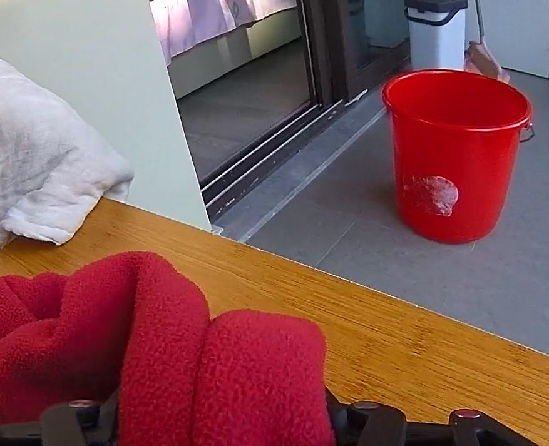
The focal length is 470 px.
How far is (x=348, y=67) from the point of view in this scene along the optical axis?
152.9cm

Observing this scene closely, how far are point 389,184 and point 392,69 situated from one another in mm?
823

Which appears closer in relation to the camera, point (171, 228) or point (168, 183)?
point (171, 228)

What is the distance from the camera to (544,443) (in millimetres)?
174

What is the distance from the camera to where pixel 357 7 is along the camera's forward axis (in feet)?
5.774

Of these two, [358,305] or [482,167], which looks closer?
[358,305]

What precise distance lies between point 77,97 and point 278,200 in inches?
27.04

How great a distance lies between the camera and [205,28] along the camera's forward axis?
1719 mm

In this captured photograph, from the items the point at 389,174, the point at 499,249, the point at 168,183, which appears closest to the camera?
the point at 168,183

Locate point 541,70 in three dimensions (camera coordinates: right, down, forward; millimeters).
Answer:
(1230, -721, 1811)

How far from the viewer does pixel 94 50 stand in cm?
67.5

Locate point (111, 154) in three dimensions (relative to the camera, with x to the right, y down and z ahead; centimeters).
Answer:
(-13.5, -6.0, 37.4)

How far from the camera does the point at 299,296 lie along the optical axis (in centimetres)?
27.0

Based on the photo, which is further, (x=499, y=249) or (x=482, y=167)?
(x=499, y=249)

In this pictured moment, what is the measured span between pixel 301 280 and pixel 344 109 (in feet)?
4.608

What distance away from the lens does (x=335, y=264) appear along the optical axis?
1.055m

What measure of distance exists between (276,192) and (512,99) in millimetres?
674

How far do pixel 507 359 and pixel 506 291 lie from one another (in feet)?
2.693

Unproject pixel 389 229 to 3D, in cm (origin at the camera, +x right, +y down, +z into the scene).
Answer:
(28.2, 1.3, 113.2)

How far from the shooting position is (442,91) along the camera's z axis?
1080 millimetres

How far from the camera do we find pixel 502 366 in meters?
0.212

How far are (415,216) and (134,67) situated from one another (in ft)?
2.283

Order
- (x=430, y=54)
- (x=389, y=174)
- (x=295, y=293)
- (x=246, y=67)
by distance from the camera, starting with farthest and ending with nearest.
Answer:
(x=246, y=67) → (x=430, y=54) → (x=389, y=174) → (x=295, y=293)
